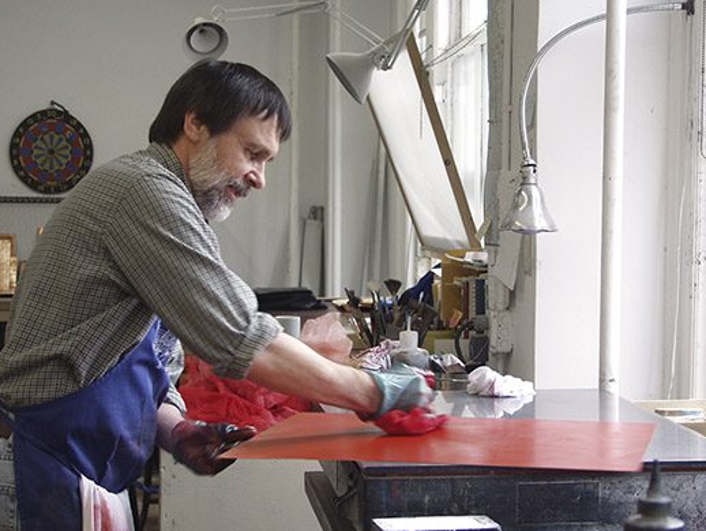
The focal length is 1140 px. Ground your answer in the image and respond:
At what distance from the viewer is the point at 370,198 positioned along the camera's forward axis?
21.2 feet

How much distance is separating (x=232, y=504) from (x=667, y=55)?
1.56 metres

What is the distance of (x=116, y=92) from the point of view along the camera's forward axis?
6.46m

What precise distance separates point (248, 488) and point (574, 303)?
94 cm

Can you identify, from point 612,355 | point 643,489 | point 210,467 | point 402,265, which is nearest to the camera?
point 643,489

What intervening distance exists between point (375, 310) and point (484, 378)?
56.4 inches

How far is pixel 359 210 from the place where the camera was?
6484 millimetres

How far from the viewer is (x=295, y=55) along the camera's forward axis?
21.3 ft

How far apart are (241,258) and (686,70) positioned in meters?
4.23

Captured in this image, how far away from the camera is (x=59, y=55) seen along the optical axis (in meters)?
6.42

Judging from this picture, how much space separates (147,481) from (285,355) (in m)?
2.59

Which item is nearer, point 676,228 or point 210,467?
point 210,467

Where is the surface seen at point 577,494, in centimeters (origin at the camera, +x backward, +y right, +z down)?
(-159, 31, 32)

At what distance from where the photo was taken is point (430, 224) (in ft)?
15.1

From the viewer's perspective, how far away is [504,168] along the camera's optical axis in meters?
3.12

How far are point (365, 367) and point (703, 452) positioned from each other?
4.75 feet

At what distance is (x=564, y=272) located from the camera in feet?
9.27

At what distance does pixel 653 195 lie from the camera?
9.30 ft

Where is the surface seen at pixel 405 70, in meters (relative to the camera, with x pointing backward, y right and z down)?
(-4.27, 0.20, -0.73)

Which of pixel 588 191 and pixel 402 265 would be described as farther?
pixel 402 265

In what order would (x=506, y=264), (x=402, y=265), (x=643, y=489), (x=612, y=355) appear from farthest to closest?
(x=402, y=265), (x=506, y=264), (x=612, y=355), (x=643, y=489)

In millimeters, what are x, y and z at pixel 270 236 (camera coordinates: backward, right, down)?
(-6695, -485, -168)

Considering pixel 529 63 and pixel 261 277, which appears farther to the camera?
pixel 261 277
